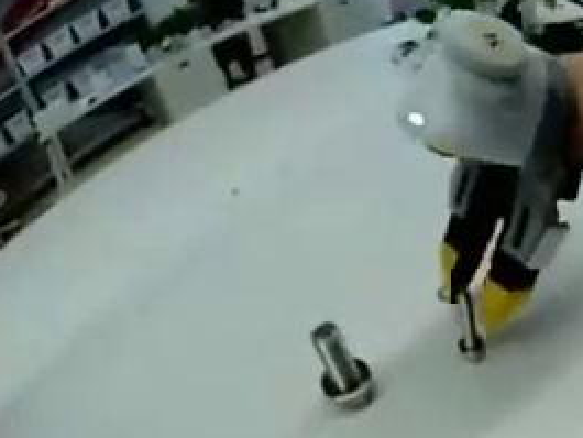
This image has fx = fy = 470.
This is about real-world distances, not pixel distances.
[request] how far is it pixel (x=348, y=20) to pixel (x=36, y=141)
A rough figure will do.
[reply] ~3.5 m
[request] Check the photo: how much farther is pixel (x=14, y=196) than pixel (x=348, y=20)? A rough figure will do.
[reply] ~0.6 m
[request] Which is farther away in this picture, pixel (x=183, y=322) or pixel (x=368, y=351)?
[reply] pixel (x=183, y=322)
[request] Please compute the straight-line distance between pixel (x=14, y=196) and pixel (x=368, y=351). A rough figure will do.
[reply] ~5.0 m
